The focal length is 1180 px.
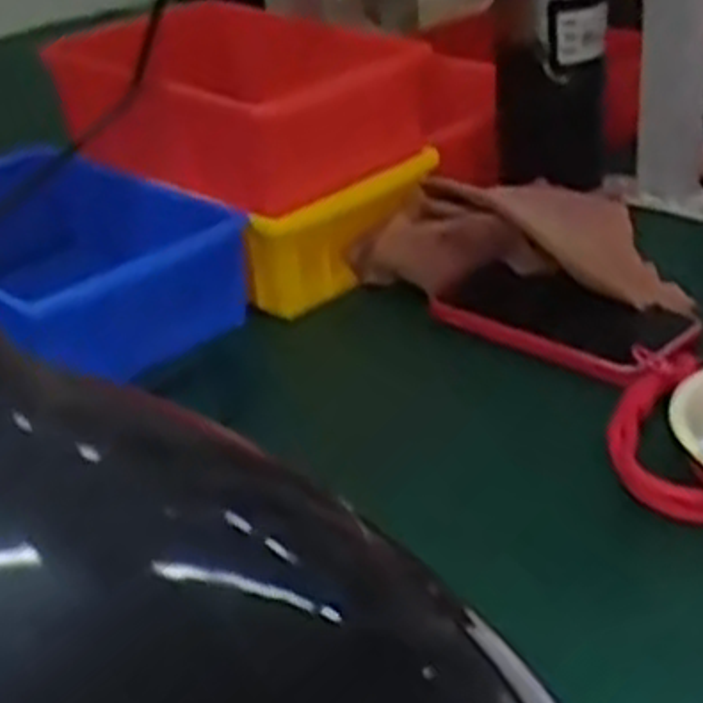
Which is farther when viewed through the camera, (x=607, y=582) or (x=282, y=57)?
(x=282, y=57)

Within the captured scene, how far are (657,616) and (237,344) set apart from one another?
0.820ft

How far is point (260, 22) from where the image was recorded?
0.778m

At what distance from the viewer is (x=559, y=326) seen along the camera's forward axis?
64.0 centimetres

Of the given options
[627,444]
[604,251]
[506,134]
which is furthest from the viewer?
[506,134]

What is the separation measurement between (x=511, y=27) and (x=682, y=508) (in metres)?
0.322

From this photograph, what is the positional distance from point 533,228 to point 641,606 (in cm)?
22.2

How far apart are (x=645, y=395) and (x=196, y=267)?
233 mm

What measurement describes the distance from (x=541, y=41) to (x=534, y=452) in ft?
0.820

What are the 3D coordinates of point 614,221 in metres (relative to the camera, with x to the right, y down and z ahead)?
(0.149, -0.073, 0.664)

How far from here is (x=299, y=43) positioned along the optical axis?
75.1 cm

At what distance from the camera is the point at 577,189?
689 millimetres

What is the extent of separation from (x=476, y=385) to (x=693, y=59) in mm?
255

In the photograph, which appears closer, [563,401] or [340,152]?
[563,401]

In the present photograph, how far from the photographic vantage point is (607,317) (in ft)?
2.007

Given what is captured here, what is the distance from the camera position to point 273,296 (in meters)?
0.642

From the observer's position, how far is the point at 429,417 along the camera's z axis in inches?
22.19

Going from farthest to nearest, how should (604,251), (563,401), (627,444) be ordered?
(604,251)
(563,401)
(627,444)

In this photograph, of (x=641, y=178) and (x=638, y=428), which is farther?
(x=641, y=178)

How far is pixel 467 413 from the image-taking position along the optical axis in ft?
1.815

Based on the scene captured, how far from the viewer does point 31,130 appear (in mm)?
961

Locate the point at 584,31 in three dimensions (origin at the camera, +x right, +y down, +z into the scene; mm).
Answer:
(129, -176, 652)

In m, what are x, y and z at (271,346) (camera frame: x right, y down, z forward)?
(-0.041, -0.003, 0.618)
